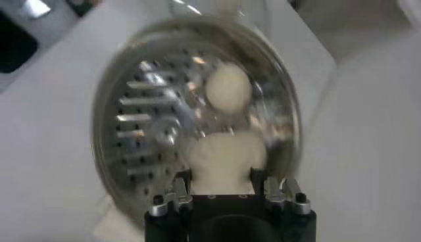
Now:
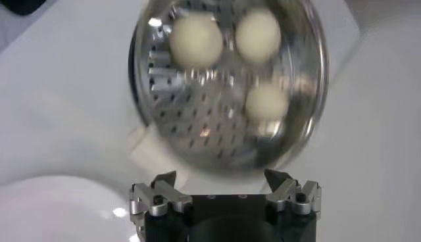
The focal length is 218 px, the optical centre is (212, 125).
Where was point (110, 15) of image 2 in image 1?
[84, 74]
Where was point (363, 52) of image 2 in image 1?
[340, 84]
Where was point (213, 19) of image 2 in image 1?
[181, 77]
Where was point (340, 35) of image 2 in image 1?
[316, 69]
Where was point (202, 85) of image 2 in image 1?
[173, 143]
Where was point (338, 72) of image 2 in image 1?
[319, 104]
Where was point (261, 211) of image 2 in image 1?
on the gripper
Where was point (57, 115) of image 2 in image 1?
[27, 180]
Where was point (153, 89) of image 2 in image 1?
[121, 153]
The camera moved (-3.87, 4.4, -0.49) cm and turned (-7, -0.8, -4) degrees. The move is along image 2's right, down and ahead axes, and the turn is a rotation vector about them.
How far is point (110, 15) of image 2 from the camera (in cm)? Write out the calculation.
Match in image 1: (84, 74)
Lens distortion: small
Without the rotation = (84, 74) rotated by (7, 0.8, 4) degrees = (88, 36)
Parallax in x = 88 - 110 = -22 px
Pixels from centre = 88 - 212 = -124 px
Depth = (focal length * move right - pixels from centre * move ahead) / parallax = (218 * (-3.87) - (-124) * (-0.49)) / (-22) = (-843.66 - 60.76) / (-22) = -904.42 / (-22) = 41.1 cm
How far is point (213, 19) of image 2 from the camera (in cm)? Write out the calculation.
Match in image 1: (181, 77)
Lens distortion: small
Without the rotation = (181, 77) rotated by (7, 0.8, 4) degrees = (188, 46)
Parallax in y = 46 - 19 = 27 px
Pixels from centre = 46 - 125 = -79 px
Depth = (focal length * move down - pixels from centre * move ahead) / parallax = (218 * 4.4 - (-79) * (-0.49)) / 27 = (959.2 - 38.71) / 27 = 920.49 / 27 = 34.1 cm
